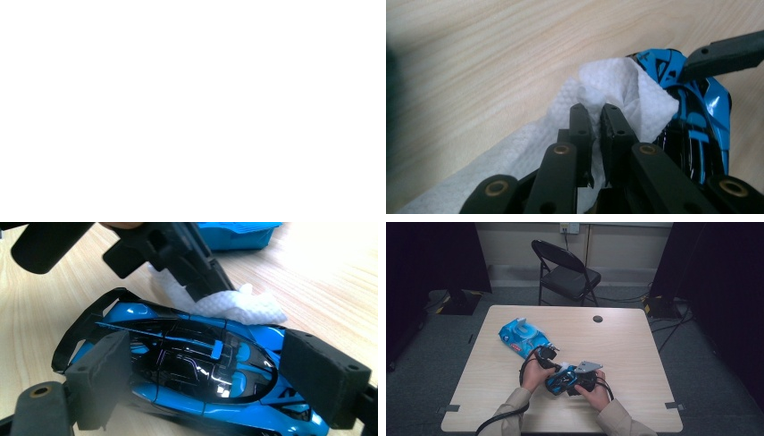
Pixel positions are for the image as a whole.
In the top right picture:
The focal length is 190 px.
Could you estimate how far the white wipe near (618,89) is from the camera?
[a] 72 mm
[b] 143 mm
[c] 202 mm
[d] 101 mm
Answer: d
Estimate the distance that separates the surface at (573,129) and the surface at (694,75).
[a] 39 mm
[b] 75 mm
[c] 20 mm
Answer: b
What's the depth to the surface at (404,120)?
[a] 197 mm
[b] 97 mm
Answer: b
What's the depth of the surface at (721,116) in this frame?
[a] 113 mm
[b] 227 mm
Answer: a
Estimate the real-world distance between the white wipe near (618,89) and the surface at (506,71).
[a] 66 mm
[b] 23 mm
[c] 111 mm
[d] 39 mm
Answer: a
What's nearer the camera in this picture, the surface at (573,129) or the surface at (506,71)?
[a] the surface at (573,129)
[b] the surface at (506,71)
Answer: a
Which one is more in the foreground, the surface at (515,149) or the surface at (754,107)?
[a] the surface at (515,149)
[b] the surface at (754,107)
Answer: a
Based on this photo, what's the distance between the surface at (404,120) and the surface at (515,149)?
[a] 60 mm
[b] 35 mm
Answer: a
